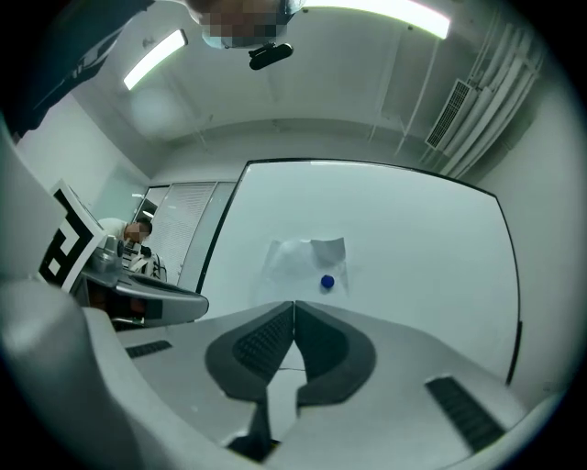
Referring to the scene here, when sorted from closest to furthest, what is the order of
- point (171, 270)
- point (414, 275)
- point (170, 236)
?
point (414, 275), point (171, 270), point (170, 236)

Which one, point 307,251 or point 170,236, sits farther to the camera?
point 170,236

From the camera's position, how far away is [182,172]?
6.595 ft

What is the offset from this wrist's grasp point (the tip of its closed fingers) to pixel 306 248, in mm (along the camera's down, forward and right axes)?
(-15, 222, 39)

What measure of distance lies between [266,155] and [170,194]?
1813 mm

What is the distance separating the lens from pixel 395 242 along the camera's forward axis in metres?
0.300

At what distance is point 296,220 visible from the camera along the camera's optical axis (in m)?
0.373

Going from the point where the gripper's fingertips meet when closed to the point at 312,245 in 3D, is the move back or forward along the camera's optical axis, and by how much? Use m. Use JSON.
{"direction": "forward", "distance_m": 0.220}

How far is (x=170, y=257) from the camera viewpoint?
1.425m

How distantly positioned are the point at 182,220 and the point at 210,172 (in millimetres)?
851

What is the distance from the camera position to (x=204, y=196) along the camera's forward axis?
1697 millimetres

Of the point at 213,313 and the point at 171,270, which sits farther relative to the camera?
the point at 171,270

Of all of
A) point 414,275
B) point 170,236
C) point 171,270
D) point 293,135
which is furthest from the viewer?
point 293,135

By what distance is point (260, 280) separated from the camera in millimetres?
323

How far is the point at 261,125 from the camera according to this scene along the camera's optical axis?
180.3 centimetres

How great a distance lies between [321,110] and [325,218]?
1.921 meters

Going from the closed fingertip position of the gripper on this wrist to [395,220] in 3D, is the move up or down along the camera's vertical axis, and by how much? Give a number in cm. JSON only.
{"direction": "up", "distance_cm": 8.4}

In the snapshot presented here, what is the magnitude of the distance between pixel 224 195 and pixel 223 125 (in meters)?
1.328

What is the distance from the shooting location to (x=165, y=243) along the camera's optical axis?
151.9 centimetres

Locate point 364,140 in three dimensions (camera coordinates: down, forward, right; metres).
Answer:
(-1.381, 1.733, 1.073)

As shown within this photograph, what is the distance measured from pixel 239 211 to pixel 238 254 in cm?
14.3

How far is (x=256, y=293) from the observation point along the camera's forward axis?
12.28 inches

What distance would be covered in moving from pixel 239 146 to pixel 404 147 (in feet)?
8.703

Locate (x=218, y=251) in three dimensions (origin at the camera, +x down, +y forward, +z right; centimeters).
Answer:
(5.8, 37.6, -22.0)

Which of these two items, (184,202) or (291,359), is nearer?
(291,359)

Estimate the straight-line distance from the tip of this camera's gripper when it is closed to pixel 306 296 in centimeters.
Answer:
20.7

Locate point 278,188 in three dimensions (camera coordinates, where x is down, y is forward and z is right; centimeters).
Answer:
(-14.1, 43.3, -4.9)
